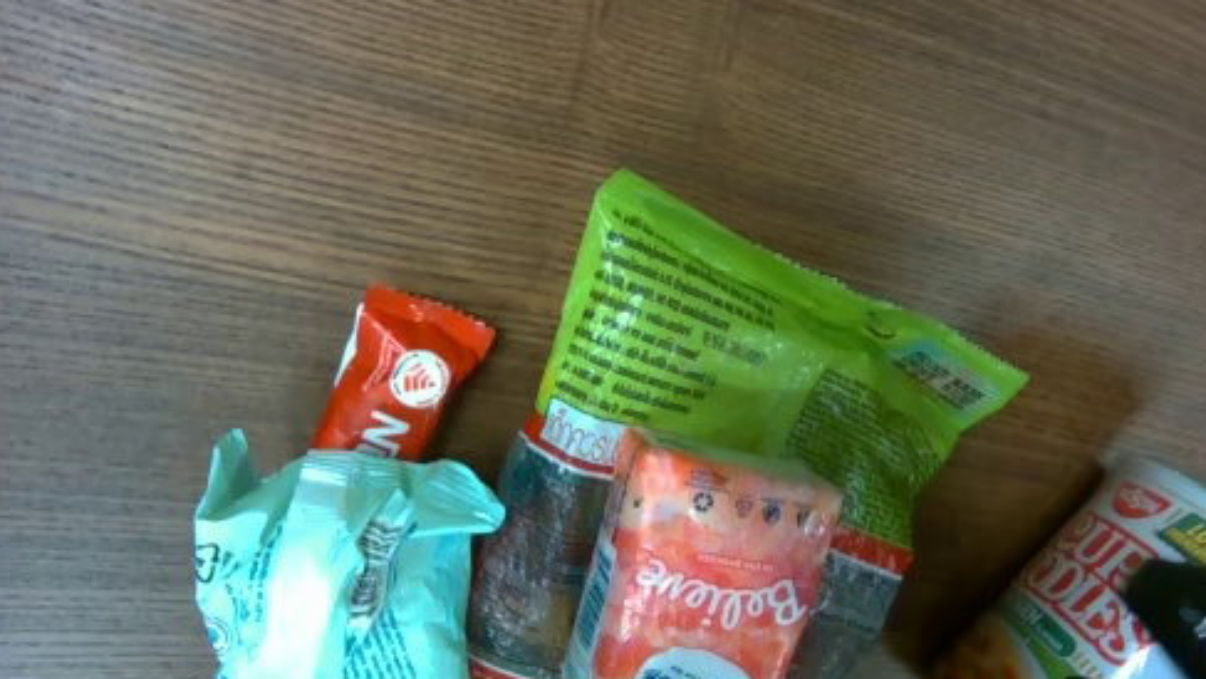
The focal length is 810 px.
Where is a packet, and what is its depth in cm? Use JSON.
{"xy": [333, 541], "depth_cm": 17.6}
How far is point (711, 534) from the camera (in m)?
0.190
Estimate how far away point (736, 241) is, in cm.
18.7
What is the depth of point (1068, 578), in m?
0.258
